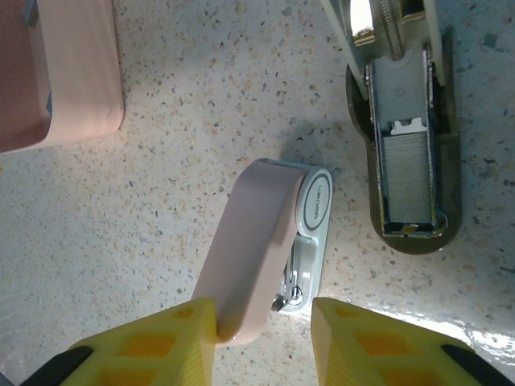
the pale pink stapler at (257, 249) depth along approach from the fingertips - 0.013 m.
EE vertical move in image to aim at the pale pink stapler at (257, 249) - Up.
